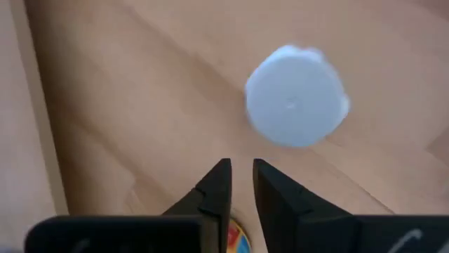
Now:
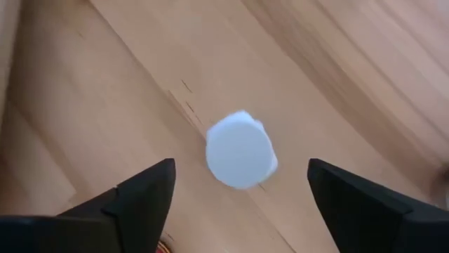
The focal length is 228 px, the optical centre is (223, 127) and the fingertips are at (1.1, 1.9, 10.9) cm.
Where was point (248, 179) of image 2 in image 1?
[312, 134]
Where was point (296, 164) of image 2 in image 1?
[374, 102]
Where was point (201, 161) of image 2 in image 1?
[246, 121]
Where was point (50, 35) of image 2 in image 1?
[66, 29]
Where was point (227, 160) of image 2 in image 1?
[278, 110]
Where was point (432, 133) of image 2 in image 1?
out of view
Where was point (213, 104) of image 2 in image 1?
[247, 50]
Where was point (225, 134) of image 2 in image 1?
[266, 78]
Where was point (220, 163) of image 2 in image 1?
[268, 117]
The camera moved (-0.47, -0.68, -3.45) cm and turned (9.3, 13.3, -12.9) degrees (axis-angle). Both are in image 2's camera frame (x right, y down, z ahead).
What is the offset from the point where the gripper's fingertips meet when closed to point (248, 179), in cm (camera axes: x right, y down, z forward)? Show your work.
Same point in image 1: (312, 134)
Lens distortion: small
With the camera's turn undone = (312, 134) rotated by (-9.3, -13.3, 12.9) degrees = (249, 183)
Parallax in y = 183 - 179 = 4 px, too small to triangulate
Depth ≈ 13.9 cm
Right of the camera = (x - centre x) × depth / focal length = (248 - 223) × 13.9 / 228 = 1.5 cm
Down from the camera = (y - centre y) × depth / focal length = (179 - 127) × 13.9 / 228 = 3.2 cm
From the fingertips = (right, down, depth) - fingertips = (1.5, 3.2, 13.9) - (1.1, 1.9, 10.9) = (0.4, 1.3, 3.0) cm
Between the fingers? no
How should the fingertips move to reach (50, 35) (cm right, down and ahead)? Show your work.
Same point in image 1: (66, 29)
Lens distortion: small
With the camera's turn undone = (66, 29) rotated by (-9.3, -13.3, 12.9) degrees = (16, 14)
Parallax in x = 16 - 50 = -34 px
Pixels from centre = 16 - 223 = -207 px
Depth = (focal length × move right - pixels from centre × move ahead) / parallax = (228 × (-0.47) - (-207) × (-3.45)) / (-34) = (-107.16 - 714.15) / (-34) = -821.31 / (-34) = 24.2 cm
Right of the camera ≈ -18.5 cm
Down from the camera ≈ -9.9 cm
From the fingertips = (right, down, depth) - fingertips = (-18.5, -9.9, 24.2) - (1.1, 1.9, 10.9) = (-19.6, -11.8, 13.3) cm
Between the fingers? no
